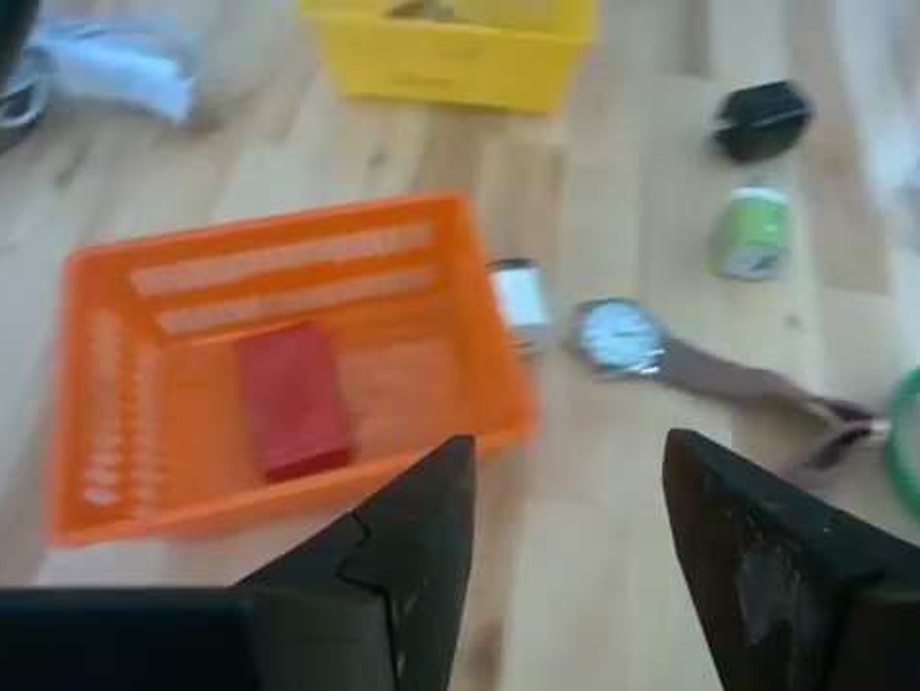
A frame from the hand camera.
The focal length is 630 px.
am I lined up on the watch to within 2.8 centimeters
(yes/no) no
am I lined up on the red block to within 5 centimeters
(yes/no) no
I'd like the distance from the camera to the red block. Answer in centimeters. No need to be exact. about 25 centimeters
